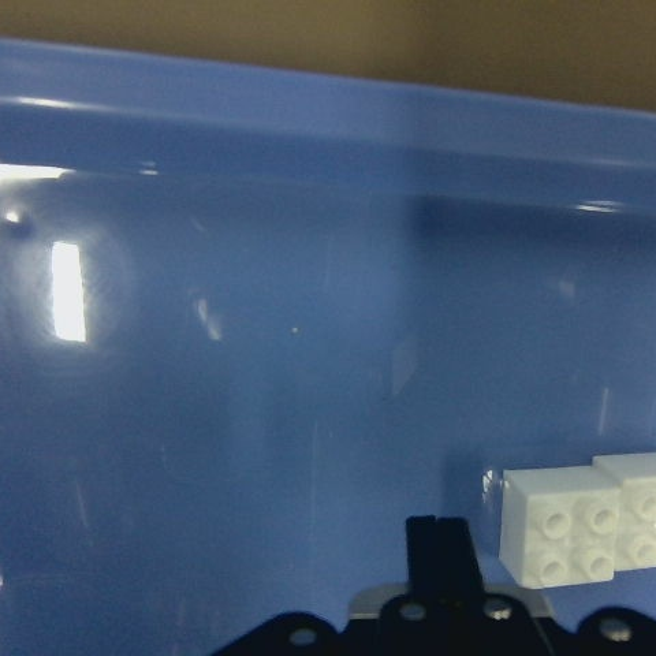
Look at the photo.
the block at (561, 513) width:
3.5 cm
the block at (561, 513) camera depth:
19.1 cm
